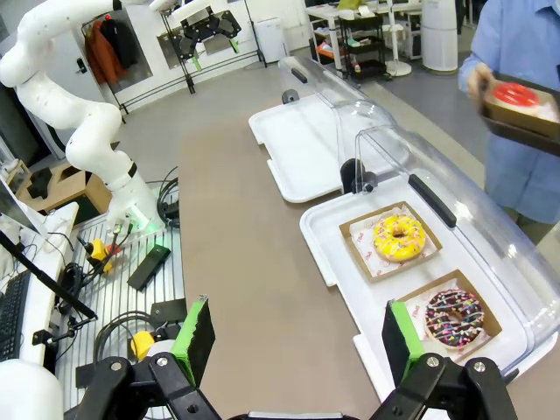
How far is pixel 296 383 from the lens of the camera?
1.400 ft

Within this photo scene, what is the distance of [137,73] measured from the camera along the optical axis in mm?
3535

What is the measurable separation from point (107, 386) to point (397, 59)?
142.22 inches

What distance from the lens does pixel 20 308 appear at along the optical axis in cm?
72.5

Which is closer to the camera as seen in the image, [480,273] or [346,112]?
[480,273]

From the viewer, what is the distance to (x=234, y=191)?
30.15 inches

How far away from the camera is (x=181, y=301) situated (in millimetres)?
741

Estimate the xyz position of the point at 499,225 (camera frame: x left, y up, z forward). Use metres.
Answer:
(-0.401, -0.017, 0.485)

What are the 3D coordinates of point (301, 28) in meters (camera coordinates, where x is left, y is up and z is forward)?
(-0.276, 2.477, 3.673)

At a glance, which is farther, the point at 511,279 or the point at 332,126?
the point at 332,126

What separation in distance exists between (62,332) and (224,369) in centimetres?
62.0

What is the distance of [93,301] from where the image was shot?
822mm

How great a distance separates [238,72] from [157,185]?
325.0 centimetres

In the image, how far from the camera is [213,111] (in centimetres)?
313.3

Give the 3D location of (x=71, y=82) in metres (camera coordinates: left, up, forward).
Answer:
(2.447, 1.562, 2.903)

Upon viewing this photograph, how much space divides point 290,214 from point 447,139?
78.15 inches

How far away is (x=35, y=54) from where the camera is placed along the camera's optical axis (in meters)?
0.53

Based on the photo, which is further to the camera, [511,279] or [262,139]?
[262,139]

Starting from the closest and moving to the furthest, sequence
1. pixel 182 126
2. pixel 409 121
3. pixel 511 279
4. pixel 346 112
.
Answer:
1. pixel 511 279
2. pixel 346 112
3. pixel 409 121
4. pixel 182 126

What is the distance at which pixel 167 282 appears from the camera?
809 mm

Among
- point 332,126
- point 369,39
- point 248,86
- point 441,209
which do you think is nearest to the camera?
point 441,209

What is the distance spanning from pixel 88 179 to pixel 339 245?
2554 millimetres

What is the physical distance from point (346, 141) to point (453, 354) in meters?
0.43
